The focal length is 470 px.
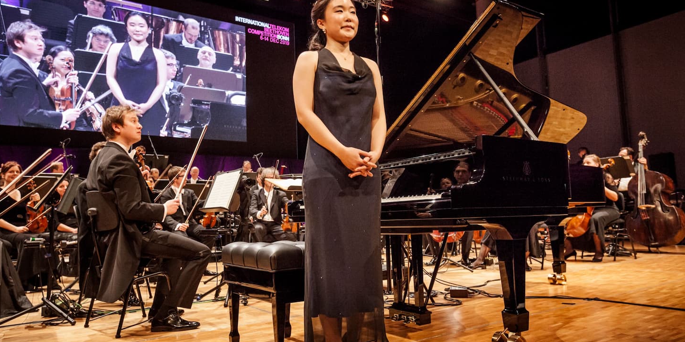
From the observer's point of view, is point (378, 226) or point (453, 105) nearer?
point (378, 226)

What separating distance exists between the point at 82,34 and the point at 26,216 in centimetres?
432

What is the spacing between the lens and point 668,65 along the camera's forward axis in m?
9.45

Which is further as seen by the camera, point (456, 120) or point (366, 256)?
point (456, 120)

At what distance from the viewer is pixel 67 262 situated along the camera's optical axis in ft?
20.5

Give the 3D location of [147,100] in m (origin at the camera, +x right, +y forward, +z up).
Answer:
(-3.64, 8.72, 1.32)

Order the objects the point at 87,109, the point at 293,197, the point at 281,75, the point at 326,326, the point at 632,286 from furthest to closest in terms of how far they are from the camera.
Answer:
the point at 281,75 → the point at 87,109 → the point at 293,197 → the point at 632,286 → the point at 326,326

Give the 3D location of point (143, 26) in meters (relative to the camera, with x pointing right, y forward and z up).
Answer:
(-3.72, 8.76, 2.72)

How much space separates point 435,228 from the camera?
2.70 metres

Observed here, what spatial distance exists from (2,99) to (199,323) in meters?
6.37

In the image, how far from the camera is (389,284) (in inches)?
163

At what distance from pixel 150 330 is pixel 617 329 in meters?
3.14

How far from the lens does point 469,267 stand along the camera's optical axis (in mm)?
6427

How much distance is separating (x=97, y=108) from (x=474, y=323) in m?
7.47

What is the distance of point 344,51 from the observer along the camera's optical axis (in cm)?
201

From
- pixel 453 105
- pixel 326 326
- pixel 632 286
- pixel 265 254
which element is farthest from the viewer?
pixel 632 286

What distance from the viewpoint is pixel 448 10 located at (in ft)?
39.0

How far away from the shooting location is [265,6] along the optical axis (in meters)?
10.2

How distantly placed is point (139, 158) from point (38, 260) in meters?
2.16

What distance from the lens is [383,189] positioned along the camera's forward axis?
10.3 feet

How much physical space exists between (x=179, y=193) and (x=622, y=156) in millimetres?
6959

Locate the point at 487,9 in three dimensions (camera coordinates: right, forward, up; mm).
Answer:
(892, 2916, 994)

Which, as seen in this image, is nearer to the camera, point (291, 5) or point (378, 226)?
point (378, 226)
